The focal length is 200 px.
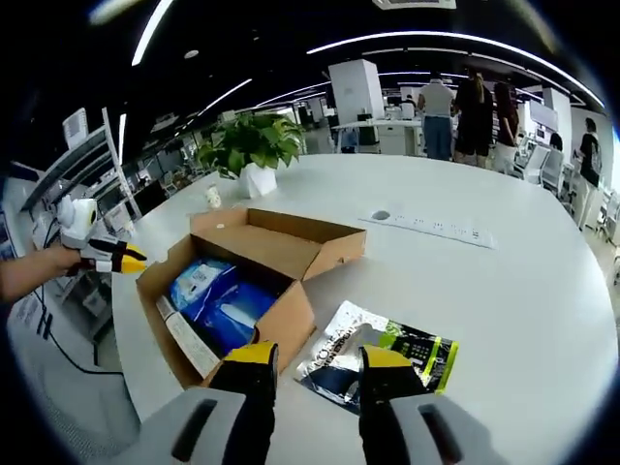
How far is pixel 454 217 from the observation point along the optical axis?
0.376 meters

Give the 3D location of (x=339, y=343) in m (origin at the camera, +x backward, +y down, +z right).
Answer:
(-0.224, 0.111, 0.028)

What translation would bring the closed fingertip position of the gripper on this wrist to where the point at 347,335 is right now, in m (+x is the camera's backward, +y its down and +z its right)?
(-0.102, 0.049, 0.026)

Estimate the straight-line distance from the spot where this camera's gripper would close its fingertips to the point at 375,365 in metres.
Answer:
0.049

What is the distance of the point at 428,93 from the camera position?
5.290ft

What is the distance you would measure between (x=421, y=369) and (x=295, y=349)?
144mm

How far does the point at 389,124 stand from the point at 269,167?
270.0 centimetres

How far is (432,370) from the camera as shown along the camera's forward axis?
6.47 inches

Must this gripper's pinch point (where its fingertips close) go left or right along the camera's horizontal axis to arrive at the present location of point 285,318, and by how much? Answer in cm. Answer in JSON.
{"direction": "left", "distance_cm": 4.1}

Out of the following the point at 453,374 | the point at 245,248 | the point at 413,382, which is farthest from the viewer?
the point at 245,248

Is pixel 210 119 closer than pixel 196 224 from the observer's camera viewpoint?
No

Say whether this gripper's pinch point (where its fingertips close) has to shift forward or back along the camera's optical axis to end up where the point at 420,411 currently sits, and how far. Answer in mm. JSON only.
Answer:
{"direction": "back", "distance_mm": 83}

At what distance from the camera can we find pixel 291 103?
514.1 cm

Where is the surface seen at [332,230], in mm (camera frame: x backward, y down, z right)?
(-339, -32, 27)

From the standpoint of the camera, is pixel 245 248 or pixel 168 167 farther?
pixel 168 167

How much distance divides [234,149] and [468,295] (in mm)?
675

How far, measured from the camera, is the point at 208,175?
4.934 ft

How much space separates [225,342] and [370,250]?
0.267 m

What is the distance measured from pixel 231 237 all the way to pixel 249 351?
0.911 feet

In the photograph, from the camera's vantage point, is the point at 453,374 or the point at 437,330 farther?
the point at 437,330

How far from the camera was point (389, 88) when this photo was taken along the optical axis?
4620 mm

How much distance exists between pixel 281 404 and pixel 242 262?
0.181 meters

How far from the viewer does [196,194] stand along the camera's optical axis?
41.31 inches

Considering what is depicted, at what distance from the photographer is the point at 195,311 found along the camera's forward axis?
22.1 centimetres

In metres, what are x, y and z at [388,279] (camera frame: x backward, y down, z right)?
(-0.287, 0.044, 0.107)

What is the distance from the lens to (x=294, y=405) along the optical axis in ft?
0.557

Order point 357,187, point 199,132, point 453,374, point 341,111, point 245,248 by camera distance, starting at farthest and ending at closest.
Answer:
point 199,132 → point 341,111 → point 357,187 → point 245,248 → point 453,374
